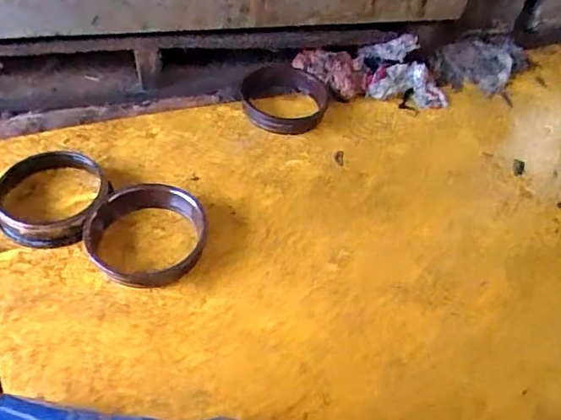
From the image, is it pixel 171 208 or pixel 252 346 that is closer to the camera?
pixel 252 346

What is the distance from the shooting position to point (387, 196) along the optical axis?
883mm

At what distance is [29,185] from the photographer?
791 mm

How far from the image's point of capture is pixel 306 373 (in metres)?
0.674

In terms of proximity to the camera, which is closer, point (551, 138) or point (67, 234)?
point (67, 234)

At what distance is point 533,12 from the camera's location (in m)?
1.183

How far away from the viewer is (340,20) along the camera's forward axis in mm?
1003

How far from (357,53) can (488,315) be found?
0.557 metres

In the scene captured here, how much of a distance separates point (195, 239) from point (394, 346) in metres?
0.322

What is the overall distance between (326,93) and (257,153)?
8.49 inches

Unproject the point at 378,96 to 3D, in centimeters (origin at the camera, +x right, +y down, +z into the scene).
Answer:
(19.1, -22.2, 103.1)

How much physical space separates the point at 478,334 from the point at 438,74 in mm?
598

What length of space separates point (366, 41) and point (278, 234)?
1.499 ft

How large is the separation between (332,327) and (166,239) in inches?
10.72

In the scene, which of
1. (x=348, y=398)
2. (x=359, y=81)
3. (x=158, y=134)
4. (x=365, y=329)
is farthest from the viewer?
(x=359, y=81)

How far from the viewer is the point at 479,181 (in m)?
0.924

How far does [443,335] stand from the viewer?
2.415ft

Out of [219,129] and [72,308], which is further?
[219,129]

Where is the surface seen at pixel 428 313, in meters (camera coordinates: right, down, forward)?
(0.212, 0.148, 0.755)

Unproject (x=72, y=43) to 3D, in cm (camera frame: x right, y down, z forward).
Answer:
(-33.2, -26.6, 84.1)

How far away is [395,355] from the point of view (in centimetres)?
70.5

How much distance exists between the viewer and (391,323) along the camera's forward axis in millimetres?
744

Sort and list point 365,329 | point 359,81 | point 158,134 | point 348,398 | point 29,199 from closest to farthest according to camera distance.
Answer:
1. point 348,398
2. point 365,329
3. point 29,199
4. point 158,134
5. point 359,81
